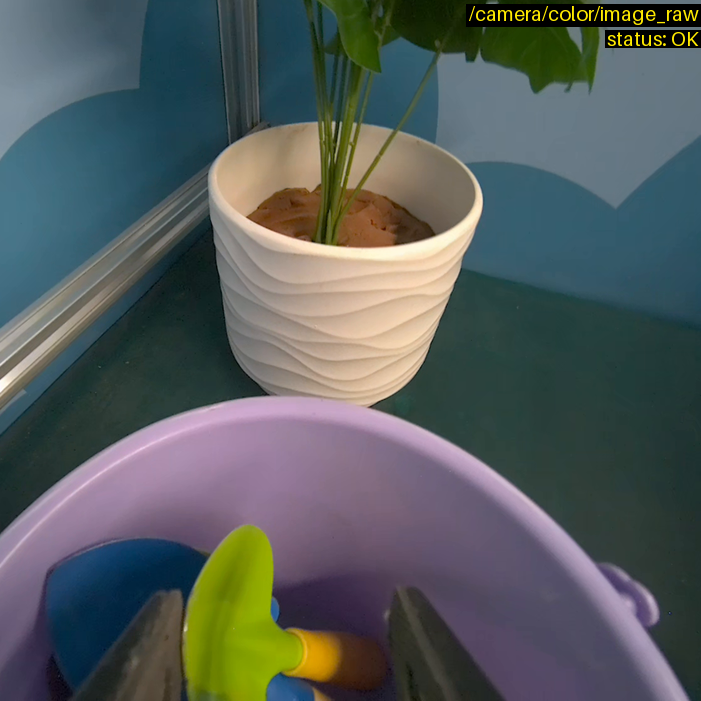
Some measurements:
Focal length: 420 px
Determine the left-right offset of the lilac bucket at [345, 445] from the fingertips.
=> right by 2.1 cm
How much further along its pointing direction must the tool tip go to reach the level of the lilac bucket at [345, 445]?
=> about 6.7 cm
